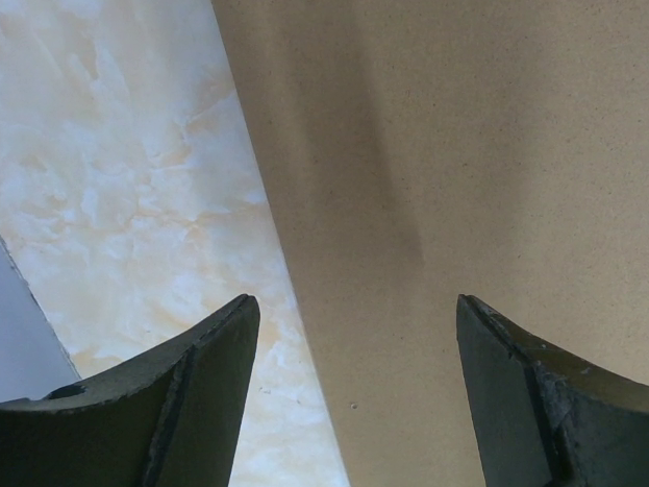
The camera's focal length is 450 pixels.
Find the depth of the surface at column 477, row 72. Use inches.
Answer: about 5.7 inches
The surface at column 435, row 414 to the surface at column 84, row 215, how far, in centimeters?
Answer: about 18.5 centimeters
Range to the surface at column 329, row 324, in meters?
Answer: about 0.202 meters
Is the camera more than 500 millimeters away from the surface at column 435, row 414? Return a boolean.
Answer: false
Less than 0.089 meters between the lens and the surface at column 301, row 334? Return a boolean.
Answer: false
